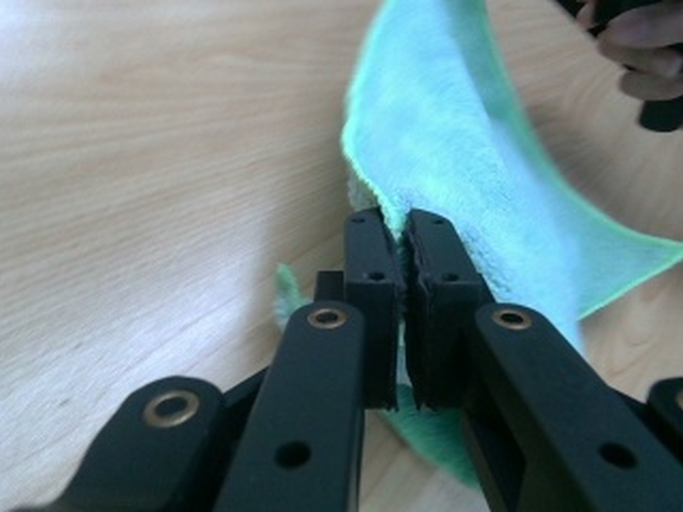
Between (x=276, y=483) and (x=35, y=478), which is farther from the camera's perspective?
(x=35, y=478)

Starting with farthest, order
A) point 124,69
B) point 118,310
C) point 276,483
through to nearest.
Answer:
point 124,69 → point 118,310 → point 276,483

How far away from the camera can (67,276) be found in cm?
14.2

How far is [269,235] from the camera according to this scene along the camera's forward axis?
17.8cm

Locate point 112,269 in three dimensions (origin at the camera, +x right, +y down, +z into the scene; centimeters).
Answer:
(-7.2, 0.4, 14.8)

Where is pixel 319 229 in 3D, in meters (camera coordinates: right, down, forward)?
(-0.009, -0.011, 0.190)

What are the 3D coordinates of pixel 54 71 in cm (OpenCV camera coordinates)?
(-10.8, -7.0, 17.9)

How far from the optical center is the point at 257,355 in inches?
6.00

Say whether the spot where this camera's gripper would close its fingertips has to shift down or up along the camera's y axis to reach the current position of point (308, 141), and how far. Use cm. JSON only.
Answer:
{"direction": "up", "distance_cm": 4.8}

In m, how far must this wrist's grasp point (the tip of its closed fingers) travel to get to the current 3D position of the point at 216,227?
0.085

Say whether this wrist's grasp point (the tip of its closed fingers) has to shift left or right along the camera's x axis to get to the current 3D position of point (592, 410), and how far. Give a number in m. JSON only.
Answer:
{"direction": "right", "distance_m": 0.021}

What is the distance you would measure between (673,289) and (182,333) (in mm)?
285

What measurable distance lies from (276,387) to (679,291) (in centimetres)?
30.8

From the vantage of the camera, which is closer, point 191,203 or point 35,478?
point 35,478

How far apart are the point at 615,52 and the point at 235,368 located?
0.800ft

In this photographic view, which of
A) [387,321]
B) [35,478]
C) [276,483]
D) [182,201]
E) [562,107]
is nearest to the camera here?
[276,483]

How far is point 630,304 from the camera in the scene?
0.250 m

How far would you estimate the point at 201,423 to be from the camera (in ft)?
0.190

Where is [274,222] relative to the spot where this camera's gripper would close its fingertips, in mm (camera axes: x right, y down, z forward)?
(-36, -8, 75)

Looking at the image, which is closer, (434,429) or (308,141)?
(434,429)

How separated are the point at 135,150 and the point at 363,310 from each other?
13.0cm

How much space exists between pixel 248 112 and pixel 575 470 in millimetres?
195

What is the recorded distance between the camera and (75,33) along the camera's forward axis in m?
0.192

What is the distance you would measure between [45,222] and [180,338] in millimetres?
55

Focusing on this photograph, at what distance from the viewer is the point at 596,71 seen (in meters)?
0.412

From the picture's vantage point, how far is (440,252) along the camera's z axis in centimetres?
9.3

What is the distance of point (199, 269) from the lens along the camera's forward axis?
0.160m
